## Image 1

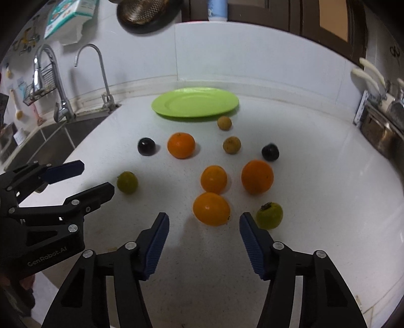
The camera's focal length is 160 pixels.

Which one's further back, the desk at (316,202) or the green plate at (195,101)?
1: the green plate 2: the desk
1
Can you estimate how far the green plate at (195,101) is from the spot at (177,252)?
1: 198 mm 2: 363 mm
2
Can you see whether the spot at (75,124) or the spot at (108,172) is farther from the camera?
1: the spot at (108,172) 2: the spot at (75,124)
2
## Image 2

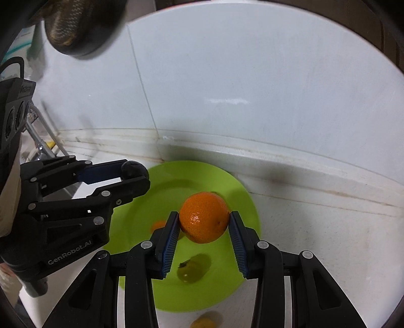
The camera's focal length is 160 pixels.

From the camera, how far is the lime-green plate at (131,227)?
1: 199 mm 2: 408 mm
1
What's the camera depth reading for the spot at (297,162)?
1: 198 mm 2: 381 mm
1
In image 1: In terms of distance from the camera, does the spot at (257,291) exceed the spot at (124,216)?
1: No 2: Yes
1
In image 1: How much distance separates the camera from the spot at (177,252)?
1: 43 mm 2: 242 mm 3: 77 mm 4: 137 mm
4
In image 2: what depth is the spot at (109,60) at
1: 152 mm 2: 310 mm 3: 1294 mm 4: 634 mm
1
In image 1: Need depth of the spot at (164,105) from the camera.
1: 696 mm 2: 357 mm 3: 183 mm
2
